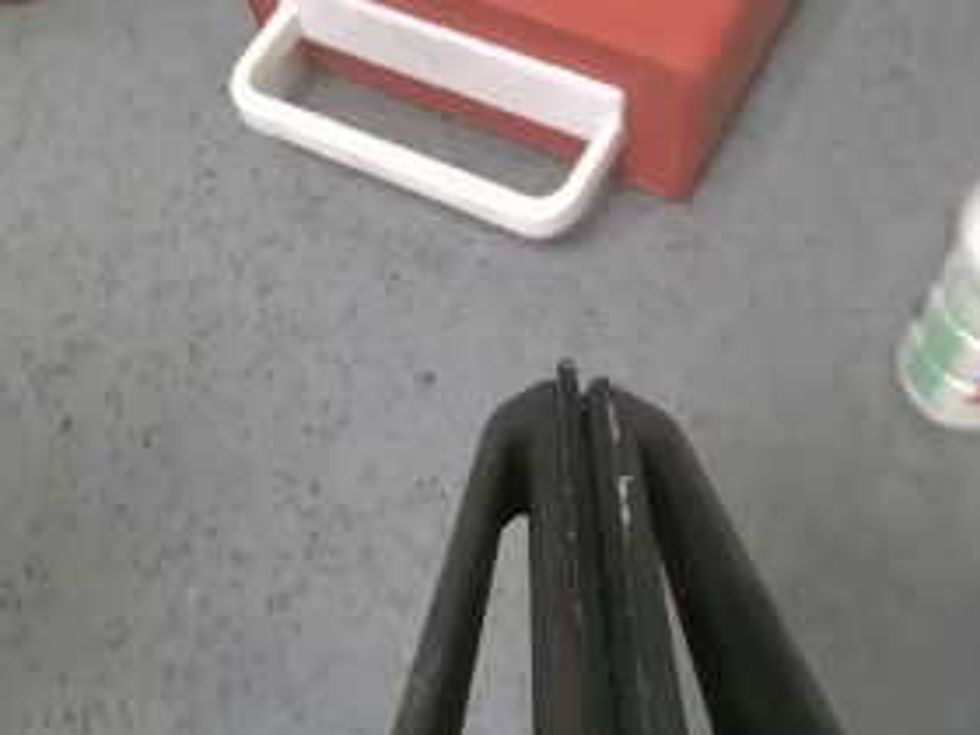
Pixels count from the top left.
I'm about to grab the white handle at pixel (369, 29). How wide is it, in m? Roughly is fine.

~0.06 meters.

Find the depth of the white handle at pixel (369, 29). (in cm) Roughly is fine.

~44 centimeters.

